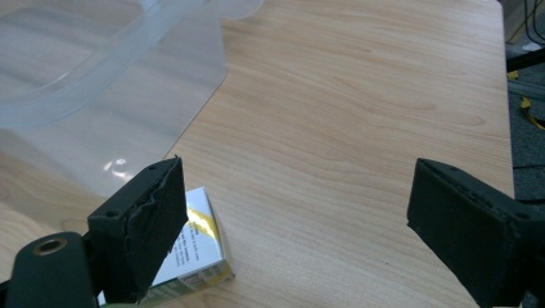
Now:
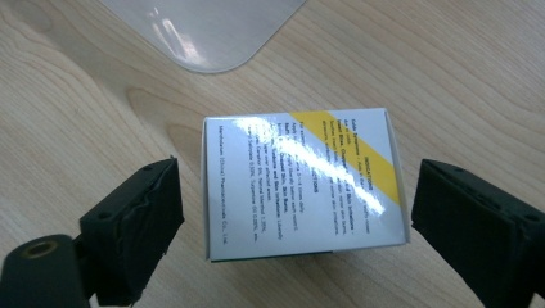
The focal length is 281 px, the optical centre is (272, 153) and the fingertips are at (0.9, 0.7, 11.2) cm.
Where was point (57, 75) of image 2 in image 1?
[10, 226]
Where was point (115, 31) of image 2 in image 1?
[53, 186]
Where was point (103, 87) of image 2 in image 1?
[44, 225]
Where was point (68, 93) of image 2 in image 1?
[18, 236]
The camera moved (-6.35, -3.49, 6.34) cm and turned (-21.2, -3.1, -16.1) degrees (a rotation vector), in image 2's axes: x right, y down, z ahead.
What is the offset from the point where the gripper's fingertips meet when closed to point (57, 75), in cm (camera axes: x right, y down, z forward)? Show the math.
Same point in image 1: (10, 226)
Lens distortion: small, but there's too little parallax to triangulate reliably
Depth ≈ 13.6 cm
Right of the camera ≈ -10.5 cm
Down from the camera ≈ -3.9 cm
Offset = (right, down, depth) - fingertips = (-10.5, -3.9, 13.6) - (0.9, 0.7, 11.2) = (-11.4, -4.6, 2.4) cm
Would closing now pinch that exact spot? no
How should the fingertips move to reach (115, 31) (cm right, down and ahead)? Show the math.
Same point in image 1: (53, 186)
Lens distortion: small
Corrected for the turn = (53, 186) rotated by (21.2, 3.1, 16.1) degrees = (77, 20)
Parallax in x = 77 - 115 = -38 px
Pixels from centre = 77 - 272 = -195 px
Depth = (focal length · move right - pixels from centre · move ahead) / parallax = (281 · (-6.35) - (-195) · 6.34) / (-38) = (-1784.35 - (-1236.3)) / (-38) = -548.05 / (-38) = 14.4 cm
Right of the camera ≈ -8.1 cm
Down from the camera ≈ -6.4 cm
Offset = (right, down, depth) - fingertips = (-8.1, -6.4, 14.4) - (0.9, 0.7, 11.2) = (-9.0, -7.1, 3.2) cm
Would closing now pinch that exact spot? no
